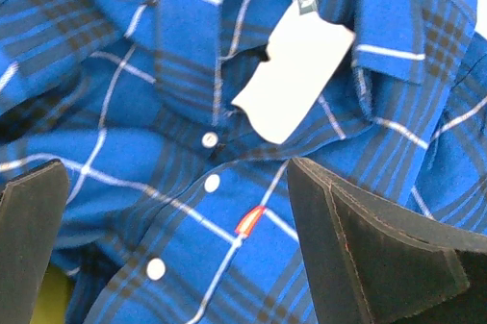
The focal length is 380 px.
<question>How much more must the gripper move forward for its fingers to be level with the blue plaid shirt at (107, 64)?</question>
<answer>Roughly 12.1 centimeters</answer>
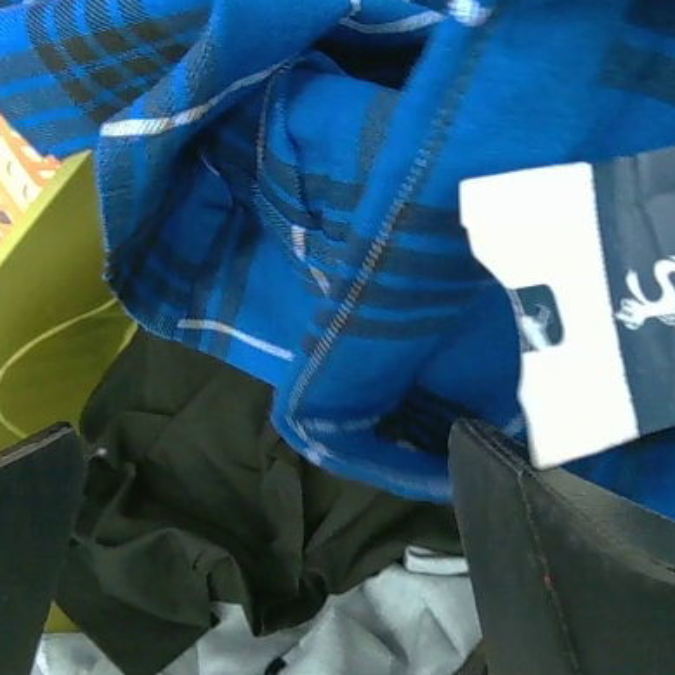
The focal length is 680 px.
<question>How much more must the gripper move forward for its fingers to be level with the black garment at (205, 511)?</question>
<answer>Roughly 7.6 centimeters</answer>
